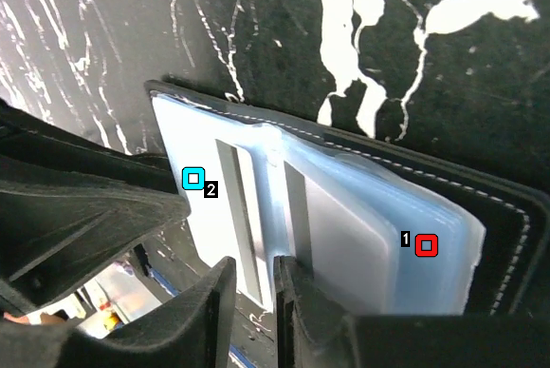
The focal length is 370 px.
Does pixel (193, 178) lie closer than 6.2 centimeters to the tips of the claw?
yep
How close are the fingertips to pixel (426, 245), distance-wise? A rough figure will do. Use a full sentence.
From the fingertips, the distance to pixel (426, 245) comes to 8 centimeters.
